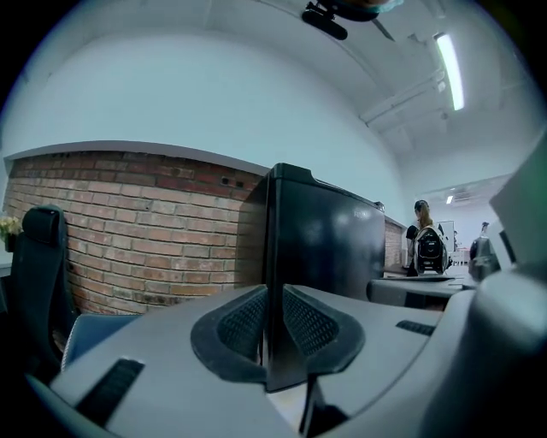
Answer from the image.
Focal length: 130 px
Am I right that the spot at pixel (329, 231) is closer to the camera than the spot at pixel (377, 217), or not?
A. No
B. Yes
B.
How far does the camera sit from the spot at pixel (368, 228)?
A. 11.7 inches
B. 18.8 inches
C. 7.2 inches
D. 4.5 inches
A.
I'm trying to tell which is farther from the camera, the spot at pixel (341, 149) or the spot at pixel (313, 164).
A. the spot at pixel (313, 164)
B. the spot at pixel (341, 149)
B.
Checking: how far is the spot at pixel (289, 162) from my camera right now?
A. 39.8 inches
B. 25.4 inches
B.
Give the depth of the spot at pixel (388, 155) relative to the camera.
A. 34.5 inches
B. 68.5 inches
B.
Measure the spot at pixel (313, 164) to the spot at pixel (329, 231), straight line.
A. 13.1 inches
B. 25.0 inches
B.
